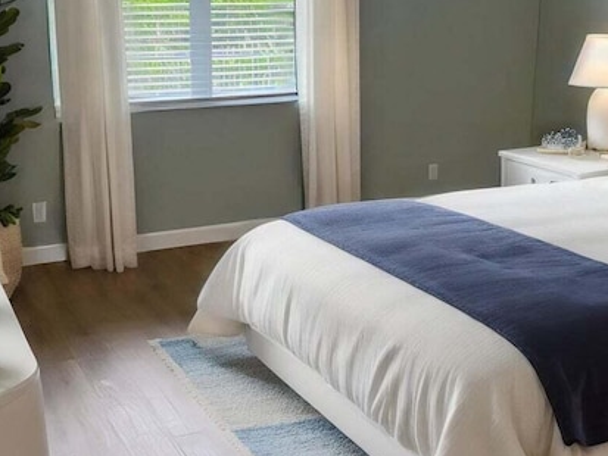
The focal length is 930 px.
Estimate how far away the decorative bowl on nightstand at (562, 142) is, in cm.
555.9
